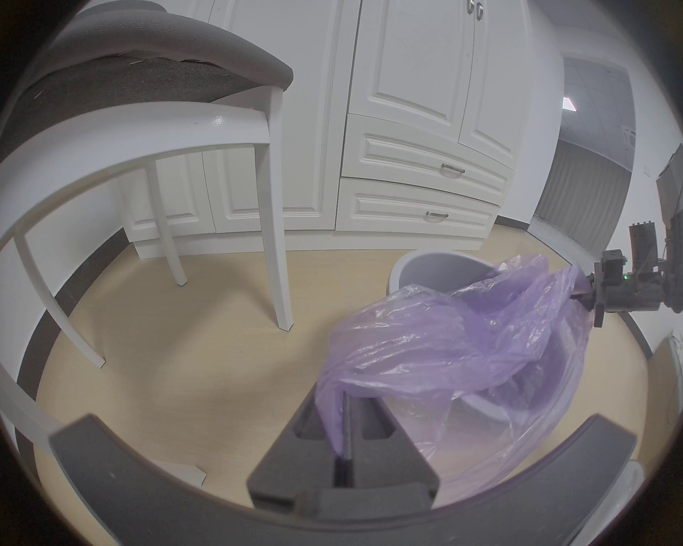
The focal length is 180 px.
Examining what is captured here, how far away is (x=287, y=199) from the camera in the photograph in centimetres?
52.3

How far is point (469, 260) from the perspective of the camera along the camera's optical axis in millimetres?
234

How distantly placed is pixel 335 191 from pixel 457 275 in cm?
42.9

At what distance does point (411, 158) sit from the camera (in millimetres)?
501

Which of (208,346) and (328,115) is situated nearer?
(208,346)

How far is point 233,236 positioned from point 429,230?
2.416ft

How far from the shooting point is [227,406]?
23.7cm

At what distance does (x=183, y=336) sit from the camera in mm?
321

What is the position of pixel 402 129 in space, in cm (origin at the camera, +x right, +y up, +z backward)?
(18.1, 42.6, -44.2)

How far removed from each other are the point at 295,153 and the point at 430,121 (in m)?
0.426

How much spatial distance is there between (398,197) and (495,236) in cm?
109.6

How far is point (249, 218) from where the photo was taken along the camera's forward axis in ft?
1.727

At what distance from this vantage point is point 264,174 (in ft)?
0.658

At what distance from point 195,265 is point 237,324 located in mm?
327

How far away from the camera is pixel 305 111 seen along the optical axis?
379mm

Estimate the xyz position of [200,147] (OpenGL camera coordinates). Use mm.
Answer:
(-111, 100, -105)

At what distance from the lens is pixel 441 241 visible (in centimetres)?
75.1

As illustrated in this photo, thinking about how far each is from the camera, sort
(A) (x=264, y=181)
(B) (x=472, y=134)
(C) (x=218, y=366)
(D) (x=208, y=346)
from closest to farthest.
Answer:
(A) (x=264, y=181)
(C) (x=218, y=366)
(D) (x=208, y=346)
(B) (x=472, y=134)

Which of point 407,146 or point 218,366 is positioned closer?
point 218,366

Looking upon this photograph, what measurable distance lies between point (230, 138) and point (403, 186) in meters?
0.558

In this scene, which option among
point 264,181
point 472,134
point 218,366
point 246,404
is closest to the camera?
point 264,181

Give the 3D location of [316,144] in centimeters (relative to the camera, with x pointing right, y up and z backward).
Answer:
(-6.7, 35.4, -44.1)

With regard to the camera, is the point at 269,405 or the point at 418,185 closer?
the point at 269,405
